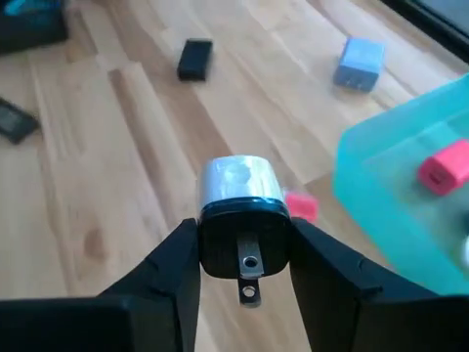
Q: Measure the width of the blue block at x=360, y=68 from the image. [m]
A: approximately 0.045m
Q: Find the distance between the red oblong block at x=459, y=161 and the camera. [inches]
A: approximately 10.6in
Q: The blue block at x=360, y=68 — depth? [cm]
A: approximately 34.8cm
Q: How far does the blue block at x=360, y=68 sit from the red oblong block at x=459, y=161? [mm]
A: approximately 142mm
